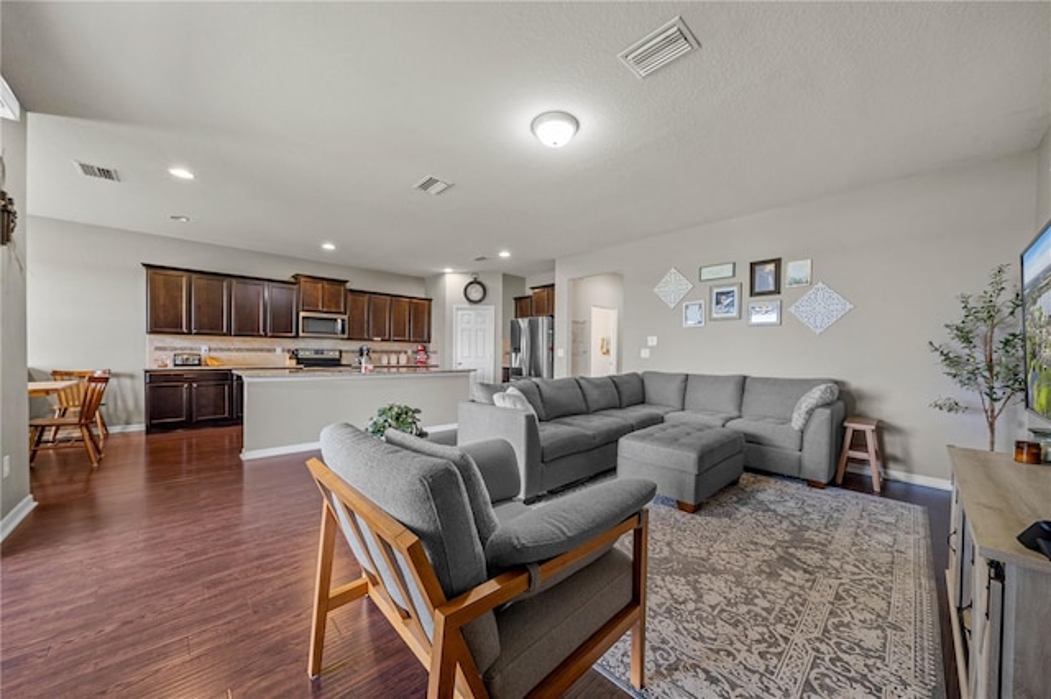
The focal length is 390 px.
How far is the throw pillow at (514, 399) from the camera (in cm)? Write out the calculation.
Endpoints: (492, 400), (535, 410)
Physical size ≈ 36.1 cm
Size in the image = sqrt((535 - 492)^2 + (410 - 400)^2) = 44 px
Distance from the camera = focal length * physical size / size in the image = 390 * 36.1 / 44 = 320.0 cm
